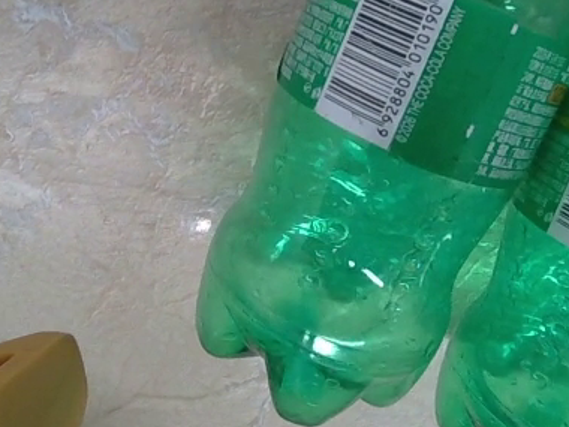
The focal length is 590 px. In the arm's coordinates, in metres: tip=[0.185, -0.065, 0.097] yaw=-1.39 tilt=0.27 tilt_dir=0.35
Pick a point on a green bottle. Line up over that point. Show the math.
Green bottle: pixel (445, 27)
Going straight down, the gripper lands at: (335, 277)
Error right in the picture ≈ 0.020 m
Error up in the picture ≈ 0.051 m
Picture right, in the arm's axes = (cos(yaw), sin(yaw)) = (cos(-1.39), sin(-1.39)) = (0.180, -0.984)
Picture up, in the arm's axes = (-sin(yaw), cos(yaw)) = (0.984, 0.180)
Move = error right * picture right + error up * picture up = 0.020 * (0.180, -0.984) + 0.051 * (0.984, 0.180) = (0.054, -0.011) m
Goal = tip + move = (0.185, -0.065) + (0.054, -0.011) = (0.239, -0.076) m
Distance to move = sqrt(0.054^2 + (-0.011)^2) = 0.055 m
Already lined up (within 0.02 m)? 0.055 >= 0.02, so no
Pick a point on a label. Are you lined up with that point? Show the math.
Label: pixel (428, 72)
Going straight down, the gripper lands at: (335, 277)
Error right in the picture ≈ 0.017 m
Error up in the picture ≈ 0.043 m
Picture right, in the arm's axes = (cos(yaw), sin(yaw)) = (cos(-1.39), sin(-1.39)) = (0.180, -0.984)
Picture up, in the arm's axes = (-sin(yaw), cos(yaw)) = (0.984, 0.180)
Move = error right * picture right + error up * picture up = 0.017 * (0.180, -0.984) + 0.043 * (0.984, 0.180) = (0.045, -0.009) m
Goal = tip + move = (0.185, -0.065) + (0.045, -0.009) = (0.230, -0.074) m
Distance to move = sqrt(0.045^2 + (-0.009)^2) = 0.046 m
Lined up (within 0.02 m)? 0.046 >= 0.02, so no
